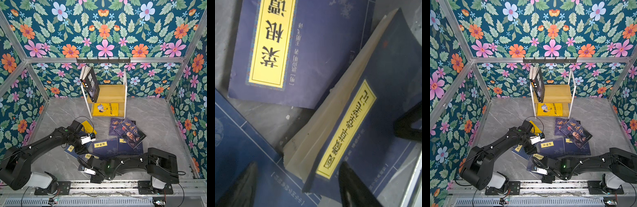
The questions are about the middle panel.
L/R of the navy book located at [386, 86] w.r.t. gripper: right
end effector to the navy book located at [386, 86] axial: 7.0 centimeters
